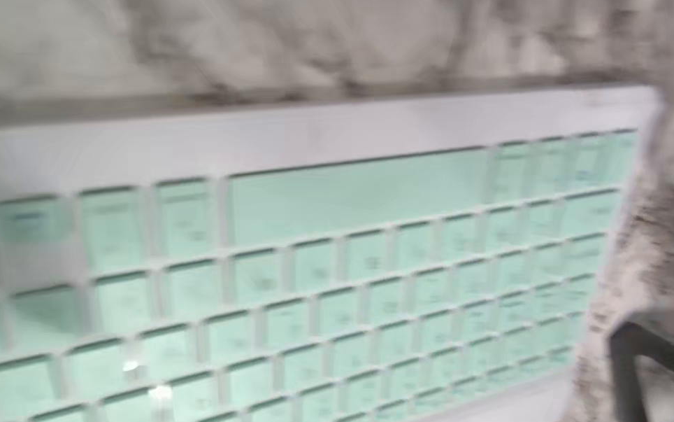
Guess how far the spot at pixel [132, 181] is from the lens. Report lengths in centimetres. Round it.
11 cm
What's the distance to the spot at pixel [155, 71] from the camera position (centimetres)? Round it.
11 cm
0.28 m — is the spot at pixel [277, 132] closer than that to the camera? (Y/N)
Y
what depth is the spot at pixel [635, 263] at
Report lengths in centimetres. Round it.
23 cm
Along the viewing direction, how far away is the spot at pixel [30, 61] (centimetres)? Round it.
10 cm
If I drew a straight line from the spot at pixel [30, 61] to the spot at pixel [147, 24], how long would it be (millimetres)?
26 mm
